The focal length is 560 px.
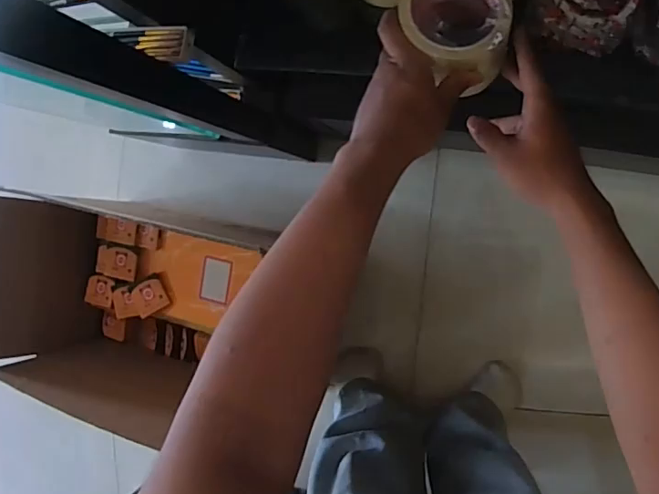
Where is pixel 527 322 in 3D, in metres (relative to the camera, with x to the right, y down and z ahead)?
(0.417, 0.164, 1.132)

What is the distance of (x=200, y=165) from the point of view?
4.398 ft

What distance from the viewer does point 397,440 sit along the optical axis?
101.3cm

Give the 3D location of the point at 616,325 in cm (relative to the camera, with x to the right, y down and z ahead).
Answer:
(20.0, 5.7, 35.5)

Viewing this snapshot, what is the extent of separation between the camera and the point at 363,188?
1.358 feet

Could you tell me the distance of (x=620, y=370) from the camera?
13.69 inches

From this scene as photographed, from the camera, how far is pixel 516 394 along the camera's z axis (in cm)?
113.2

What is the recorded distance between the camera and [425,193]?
1.165 m

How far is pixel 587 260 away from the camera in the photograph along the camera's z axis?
38.4 centimetres

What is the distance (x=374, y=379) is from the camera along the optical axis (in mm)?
1158

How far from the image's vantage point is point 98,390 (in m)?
0.909

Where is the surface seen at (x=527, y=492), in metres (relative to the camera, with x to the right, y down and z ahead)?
(0.291, 0.385, 0.767)
